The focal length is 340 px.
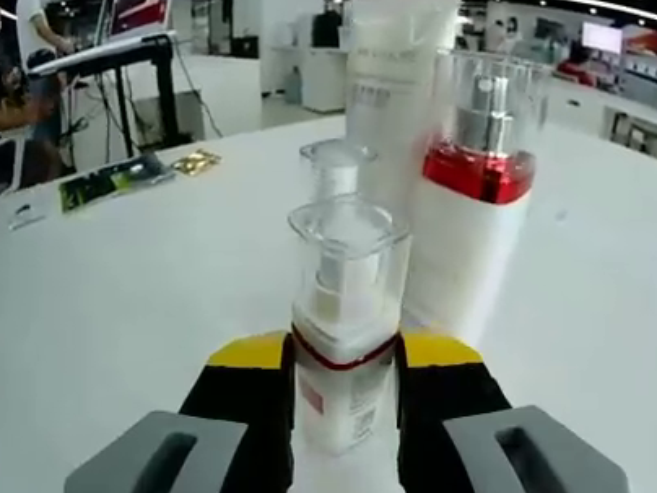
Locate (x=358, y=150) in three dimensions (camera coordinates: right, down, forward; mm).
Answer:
(12, -39, 136)

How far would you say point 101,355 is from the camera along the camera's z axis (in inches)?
7.15

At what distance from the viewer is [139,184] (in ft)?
1.25

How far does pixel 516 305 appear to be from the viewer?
0.23m

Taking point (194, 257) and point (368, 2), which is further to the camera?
point (194, 257)

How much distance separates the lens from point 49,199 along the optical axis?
342 mm

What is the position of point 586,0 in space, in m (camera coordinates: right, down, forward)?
(4.276, -3.785, 3.329)

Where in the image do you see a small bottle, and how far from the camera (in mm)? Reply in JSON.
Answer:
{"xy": [343, 329], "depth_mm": 94}

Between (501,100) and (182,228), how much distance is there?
294 millimetres

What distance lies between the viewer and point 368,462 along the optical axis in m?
0.14

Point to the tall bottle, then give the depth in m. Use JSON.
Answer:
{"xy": [474, 215], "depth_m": 0.107}

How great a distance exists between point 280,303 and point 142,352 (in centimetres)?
10.2

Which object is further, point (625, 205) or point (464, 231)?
point (625, 205)

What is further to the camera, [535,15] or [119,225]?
[535,15]

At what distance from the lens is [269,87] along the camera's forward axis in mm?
4087

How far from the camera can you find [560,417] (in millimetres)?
149

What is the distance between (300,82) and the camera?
3.76 meters

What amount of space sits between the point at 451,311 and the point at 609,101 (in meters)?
2.53

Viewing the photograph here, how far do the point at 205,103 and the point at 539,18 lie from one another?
5192mm
